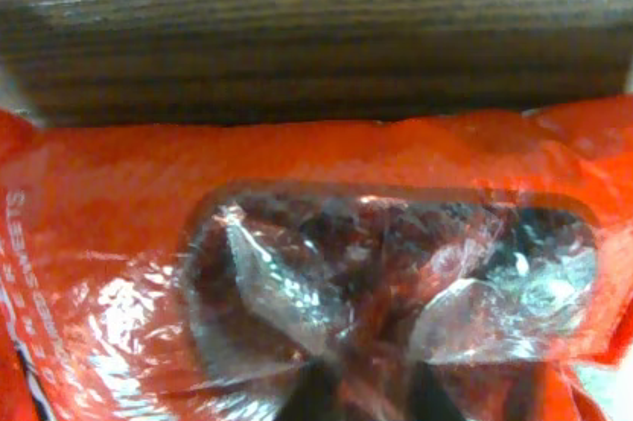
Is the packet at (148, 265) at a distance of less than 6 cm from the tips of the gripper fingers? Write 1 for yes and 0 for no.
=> 1
